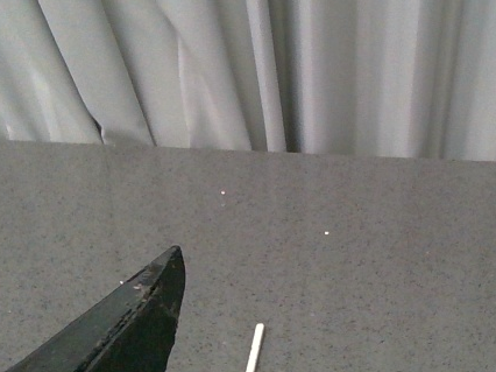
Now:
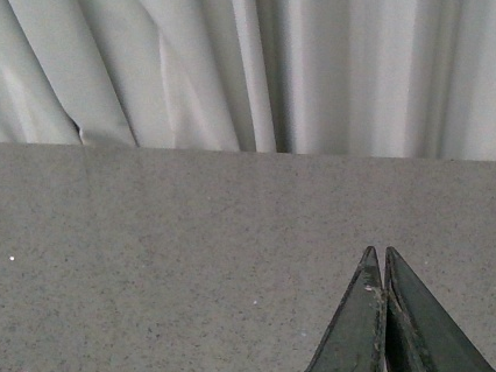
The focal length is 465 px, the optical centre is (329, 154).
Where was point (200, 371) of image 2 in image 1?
[217, 345]
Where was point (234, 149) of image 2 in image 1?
[246, 149]
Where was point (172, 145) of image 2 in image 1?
[188, 144]
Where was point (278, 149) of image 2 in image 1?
[288, 149]
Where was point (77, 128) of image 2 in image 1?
[99, 128]
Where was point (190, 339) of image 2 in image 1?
[207, 318]
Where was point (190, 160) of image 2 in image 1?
[205, 158]
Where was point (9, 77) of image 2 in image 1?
[37, 79]
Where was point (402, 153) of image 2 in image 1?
[406, 153]
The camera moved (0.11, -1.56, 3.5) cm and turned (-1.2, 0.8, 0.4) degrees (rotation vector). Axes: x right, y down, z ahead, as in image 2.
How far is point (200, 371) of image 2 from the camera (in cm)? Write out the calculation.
Match in image 1: (217, 345)
Lens distortion: small
With the camera's turn undone = (217, 345) rotated by (1.2, -0.8, -0.4) degrees = (212, 335)
Parallax in y = 335 - 371 = -36 px
Pixels from centre = 335 - 154 = 181 px
Depth = (focal length · move down - pixels from centre · move ahead) / parallax = (465 · (-1.56) - 181 · 3.5) / (-36) = (-725.4 - 633.5) / (-36) = -1358.9 / (-36) = 37.7 cm
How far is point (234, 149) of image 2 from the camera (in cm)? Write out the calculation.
Match in image 1: (246, 149)
Lens distortion: small
With the camera's turn undone = (246, 149) rotated by (1.2, -0.8, -0.4) degrees = (239, 140)
Parallax in y = 140 - 149 = -9 px, too small to triangulate
Estimated depth ≈ 68.1 cm
